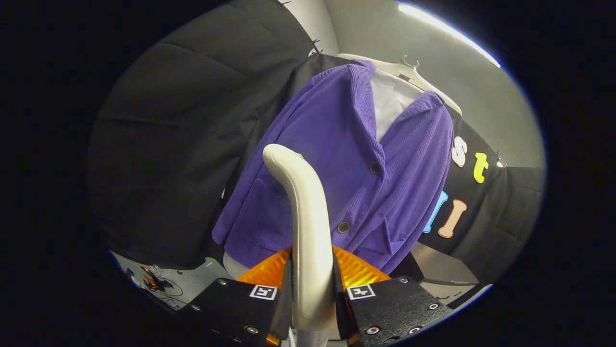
What's the depth to the purple jacket located at (x=346, y=173)? A rough figure will do. Tell me briefly.
Answer:
About 0.23 m from the camera.
The white shirt located at (x=390, y=103) vs the garment steamer located at (x=308, y=231): is the first one nearer the camera? (Y/N)
Answer:
N.
Tell me if the spot at (x=416, y=122) is nearer to the camera than 0.1 m. (Y/N)
Answer:
N.
Please tell me the depth of the spot at (x=290, y=225) as seen from the camera. A rough figure will do. Tell me briefly.
Answer:
That's 0.23 m.
